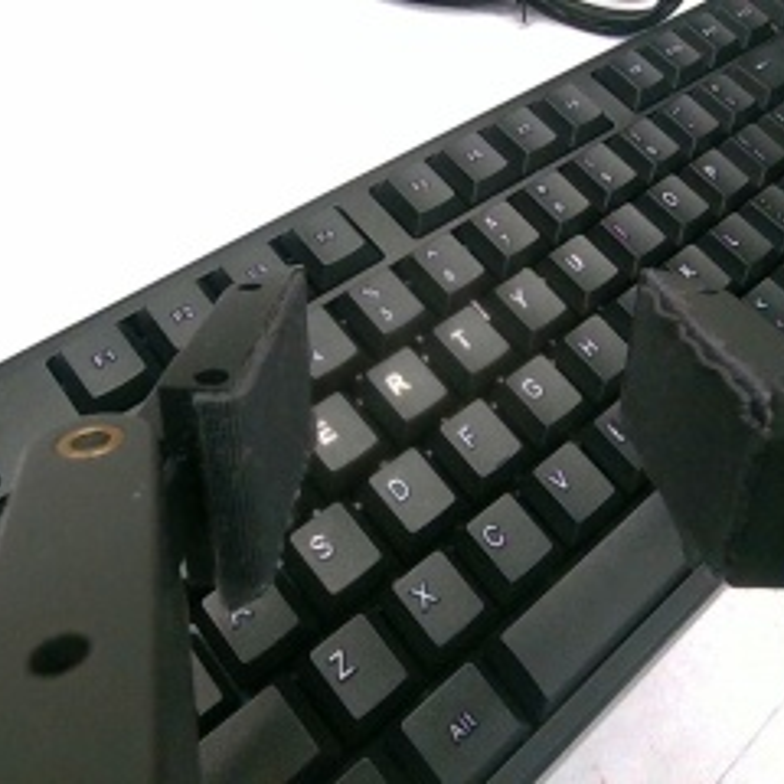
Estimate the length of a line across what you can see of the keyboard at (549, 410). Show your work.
Real span ≈ 13.2 cm
Endpoints: (415, 150), (668, 641)
Span in pixels = √((668 - 415)² + (641 - 150)²) = 552 px
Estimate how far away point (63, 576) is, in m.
0.060
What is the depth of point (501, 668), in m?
0.132
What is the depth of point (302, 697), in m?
0.123
